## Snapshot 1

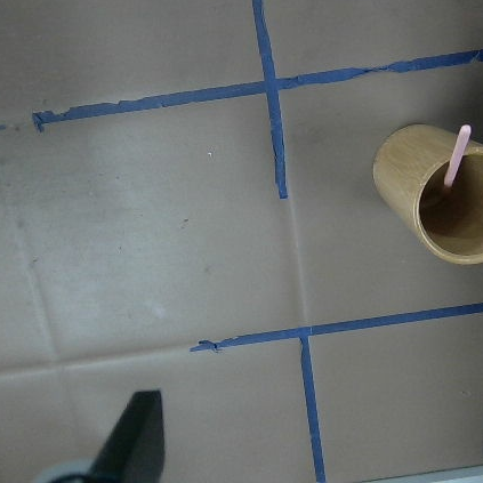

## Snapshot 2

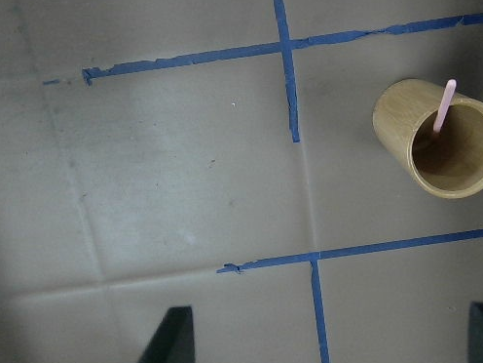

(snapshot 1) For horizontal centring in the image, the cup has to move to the left.
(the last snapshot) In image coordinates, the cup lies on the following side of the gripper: right.
